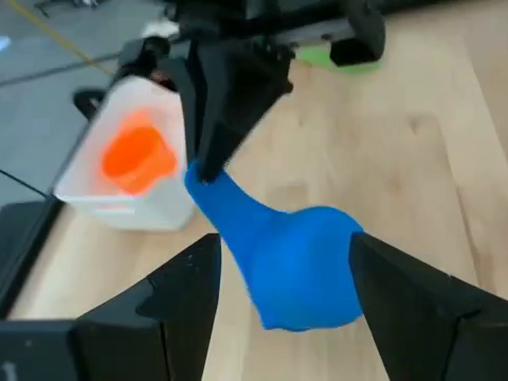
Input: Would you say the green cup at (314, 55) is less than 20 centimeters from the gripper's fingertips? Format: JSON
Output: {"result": false}
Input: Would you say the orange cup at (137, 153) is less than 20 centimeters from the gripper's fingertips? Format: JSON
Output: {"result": false}
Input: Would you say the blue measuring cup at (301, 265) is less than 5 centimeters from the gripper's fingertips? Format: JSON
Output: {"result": false}
